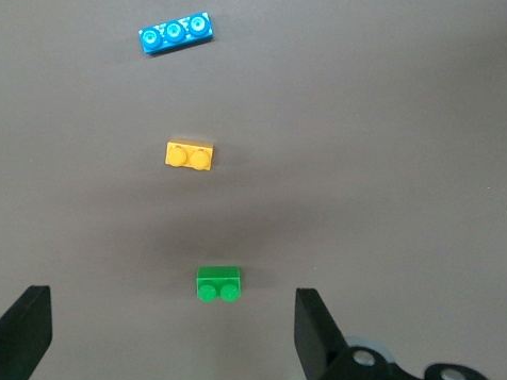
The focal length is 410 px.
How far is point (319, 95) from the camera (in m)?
0.584
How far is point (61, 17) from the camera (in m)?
0.576
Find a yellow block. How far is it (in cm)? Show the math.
Position in the image: (192, 154)
Edges: (166, 152), (211, 157)
Size in the image = sqrt((211 - 166)^2 + (157 - 152)^2) = 45 px
Physical size: about 6.3 cm
Depth = focal length * physical size / size in the image = 410 * 6.3 / 45 = 57.4 cm
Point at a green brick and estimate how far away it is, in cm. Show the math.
Position in the image: (217, 280)
Edges: (196, 284), (240, 284)
Size in the image = 240 - 196 = 44 px
Physical size: about 6.3 cm
Depth = focal length * physical size / size in the image = 410 * 6.3 / 44 = 58.7 cm
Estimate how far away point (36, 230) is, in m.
0.630
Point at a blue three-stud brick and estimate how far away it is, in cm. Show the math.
Position in the image: (163, 37)
Edges: (142, 43), (210, 24)
Size in the image = sqrt((210 - 142)^2 + (43 - 24)^2) = 71 px
Physical size: about 9.2 cm
Depth = focal length * physical size / size in the image = 410 * 9.2 / 71 = 53.1 cm
